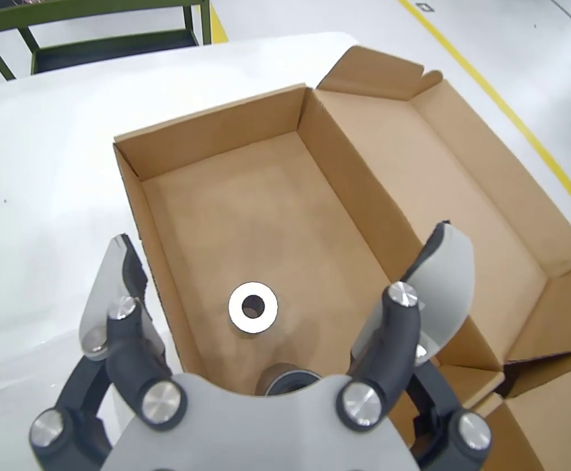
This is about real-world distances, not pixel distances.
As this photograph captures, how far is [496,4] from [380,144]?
281.7 cm

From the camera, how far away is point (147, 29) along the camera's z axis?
50.22 inches

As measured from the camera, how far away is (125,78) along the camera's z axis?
0.34m

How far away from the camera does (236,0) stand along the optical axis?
1423mm

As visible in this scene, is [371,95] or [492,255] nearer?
[492,255]

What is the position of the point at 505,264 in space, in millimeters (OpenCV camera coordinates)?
(233, 31, 284)

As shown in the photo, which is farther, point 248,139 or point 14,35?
point 14,35

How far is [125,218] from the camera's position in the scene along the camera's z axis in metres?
0.28

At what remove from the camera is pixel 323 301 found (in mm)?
266

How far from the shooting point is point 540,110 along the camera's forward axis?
1.40 m

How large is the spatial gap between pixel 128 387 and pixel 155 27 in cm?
180.8

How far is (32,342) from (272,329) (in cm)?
21.8

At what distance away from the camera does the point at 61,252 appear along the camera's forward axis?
256 mm

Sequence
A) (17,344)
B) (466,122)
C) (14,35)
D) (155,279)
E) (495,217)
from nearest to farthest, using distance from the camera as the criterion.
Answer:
(155,279)
(17,344)
(495,217)
(466,122)
(14,35)

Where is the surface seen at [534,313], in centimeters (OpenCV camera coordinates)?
(24.0, 7.6, 25.7)

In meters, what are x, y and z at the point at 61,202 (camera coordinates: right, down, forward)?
(-0.247, -0.036, 0.274)

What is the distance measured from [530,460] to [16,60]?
6.561 feet

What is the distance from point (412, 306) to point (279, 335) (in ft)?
0.61

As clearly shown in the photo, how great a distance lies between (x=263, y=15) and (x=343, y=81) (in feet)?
5.06

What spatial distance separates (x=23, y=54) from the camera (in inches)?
43.44

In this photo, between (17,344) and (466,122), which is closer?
(17,344)

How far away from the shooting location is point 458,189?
1.050 ft

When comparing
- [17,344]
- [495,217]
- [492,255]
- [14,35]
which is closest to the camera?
[17,344]
